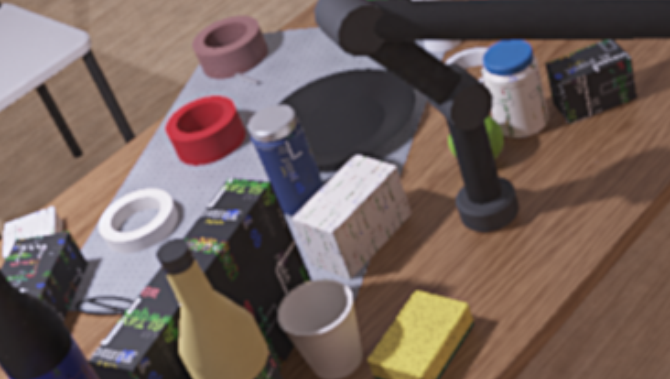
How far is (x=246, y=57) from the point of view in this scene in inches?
69.17

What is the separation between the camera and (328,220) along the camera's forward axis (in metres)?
1.29

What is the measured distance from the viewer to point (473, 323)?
1.20 metres

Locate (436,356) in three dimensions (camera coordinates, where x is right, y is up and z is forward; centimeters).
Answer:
(10.8, -17.7, 114.2)

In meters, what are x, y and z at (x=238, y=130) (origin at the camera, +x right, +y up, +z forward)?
(-0.141, 0.086, 1.604)

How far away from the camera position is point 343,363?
3.883 ft

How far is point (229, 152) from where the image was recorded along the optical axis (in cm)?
159.8

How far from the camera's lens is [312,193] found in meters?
1.42

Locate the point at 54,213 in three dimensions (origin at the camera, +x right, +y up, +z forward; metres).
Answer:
(-0.400, -0.034, 1.568)

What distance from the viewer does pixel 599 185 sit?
1.32m

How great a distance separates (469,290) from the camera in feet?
4.09

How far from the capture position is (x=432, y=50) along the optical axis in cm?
165.8
